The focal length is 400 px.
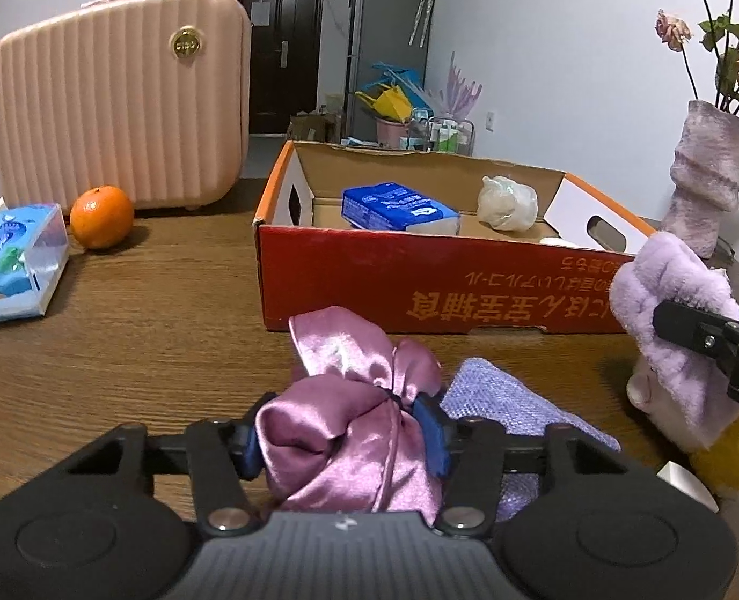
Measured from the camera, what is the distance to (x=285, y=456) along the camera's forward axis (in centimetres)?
11.0

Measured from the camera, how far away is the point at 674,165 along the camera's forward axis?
48.9 cm

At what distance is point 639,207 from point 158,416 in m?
1.12

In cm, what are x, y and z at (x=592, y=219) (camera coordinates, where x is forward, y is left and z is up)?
(38.3, -24.4, 8.7)

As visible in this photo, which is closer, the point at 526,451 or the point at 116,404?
the point at 526,451

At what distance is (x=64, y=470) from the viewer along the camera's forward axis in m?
0.06

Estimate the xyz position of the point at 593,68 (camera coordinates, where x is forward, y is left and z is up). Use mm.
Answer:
(956, -711, 718)

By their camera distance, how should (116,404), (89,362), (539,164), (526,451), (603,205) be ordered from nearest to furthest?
(526,451)
(116,404)
(89,362)
(603,205)
(539,164)

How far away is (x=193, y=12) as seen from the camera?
26.8 cm

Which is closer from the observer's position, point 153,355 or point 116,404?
point 116,404

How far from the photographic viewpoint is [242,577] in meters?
0.04

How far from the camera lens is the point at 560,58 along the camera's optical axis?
43.94 inches

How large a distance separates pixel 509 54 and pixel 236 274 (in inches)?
67.96

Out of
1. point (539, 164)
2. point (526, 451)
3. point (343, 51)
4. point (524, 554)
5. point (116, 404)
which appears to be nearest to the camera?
point (524, 554)

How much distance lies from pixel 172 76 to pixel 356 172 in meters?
0.22

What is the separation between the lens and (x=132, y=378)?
0.20 m

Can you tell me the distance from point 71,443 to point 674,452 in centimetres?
33.9

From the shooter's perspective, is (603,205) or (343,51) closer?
(603,205)

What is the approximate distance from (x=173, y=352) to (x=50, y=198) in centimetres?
29.7

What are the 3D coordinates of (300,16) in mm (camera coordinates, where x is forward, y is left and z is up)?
(3612, 718, 3168)

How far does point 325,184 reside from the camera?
0.42 metres

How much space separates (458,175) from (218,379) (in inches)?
13.47

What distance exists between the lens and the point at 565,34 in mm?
1049
